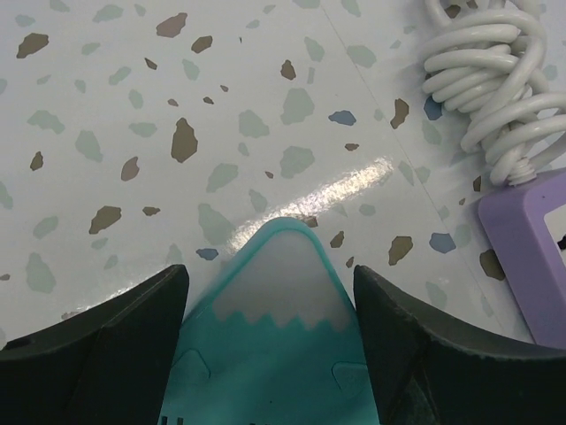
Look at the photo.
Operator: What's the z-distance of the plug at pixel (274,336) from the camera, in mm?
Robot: 161 millimeters
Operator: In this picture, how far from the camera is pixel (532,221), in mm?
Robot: 159 millimeters
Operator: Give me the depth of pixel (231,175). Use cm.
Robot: 18.9 centimeters
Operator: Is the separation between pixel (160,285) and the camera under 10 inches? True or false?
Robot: True
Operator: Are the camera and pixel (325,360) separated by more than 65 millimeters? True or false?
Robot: True
